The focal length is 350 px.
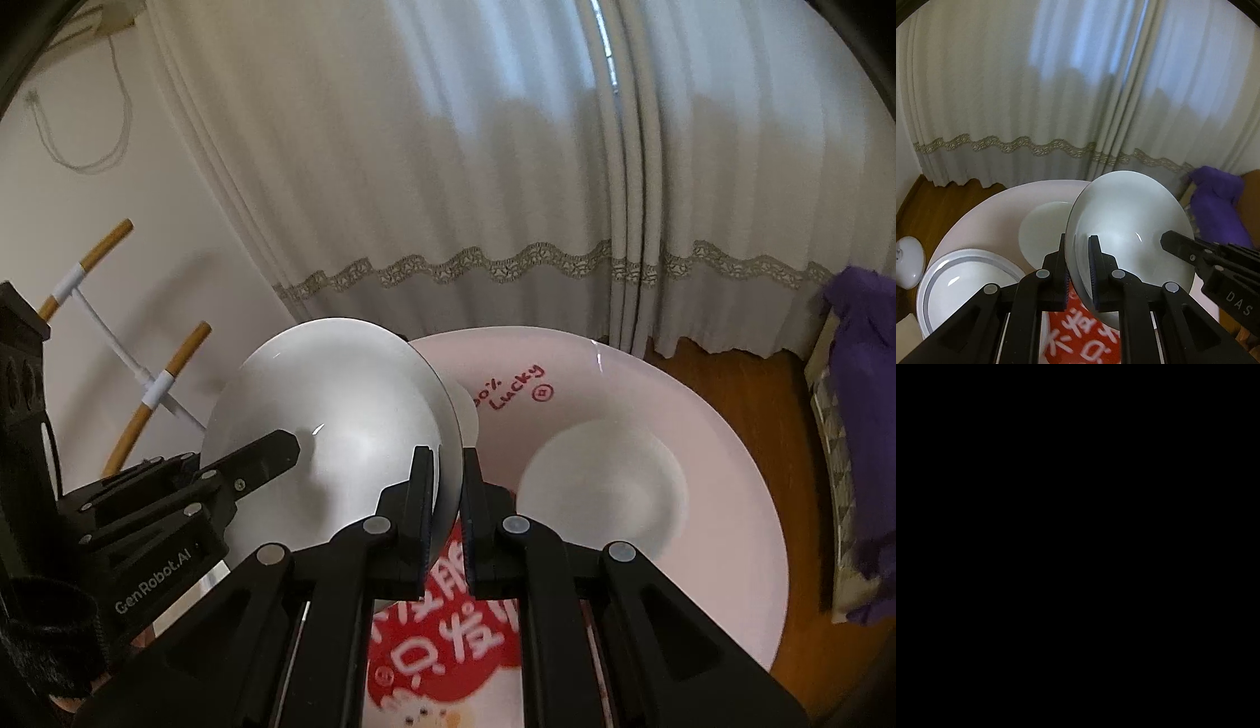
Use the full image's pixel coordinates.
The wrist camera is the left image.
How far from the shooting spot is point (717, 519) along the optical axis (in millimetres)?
193

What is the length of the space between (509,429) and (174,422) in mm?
1337

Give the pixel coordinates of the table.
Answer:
(717, 449)

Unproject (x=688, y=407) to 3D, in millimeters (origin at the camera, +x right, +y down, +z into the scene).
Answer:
(237, 36, 270)

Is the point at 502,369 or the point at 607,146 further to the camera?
the point at 607,146

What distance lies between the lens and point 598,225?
0.804m

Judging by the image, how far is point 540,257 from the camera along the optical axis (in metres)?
0.948

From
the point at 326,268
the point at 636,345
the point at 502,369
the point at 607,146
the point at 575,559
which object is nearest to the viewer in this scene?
the point at 575,559

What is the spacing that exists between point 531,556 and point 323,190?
113.2 centimetres

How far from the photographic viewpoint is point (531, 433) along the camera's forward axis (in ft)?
1.005

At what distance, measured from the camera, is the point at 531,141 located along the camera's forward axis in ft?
2.257

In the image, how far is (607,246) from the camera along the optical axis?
33.52 inches

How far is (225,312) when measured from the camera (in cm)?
126.5

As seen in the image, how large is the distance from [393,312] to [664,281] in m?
0.944

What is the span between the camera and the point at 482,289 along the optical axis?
1089mm

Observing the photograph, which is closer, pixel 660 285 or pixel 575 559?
pixel 575 559

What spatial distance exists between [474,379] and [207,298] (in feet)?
4.346

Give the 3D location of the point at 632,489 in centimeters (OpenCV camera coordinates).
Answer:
(13.1, 8.3, 20.0)
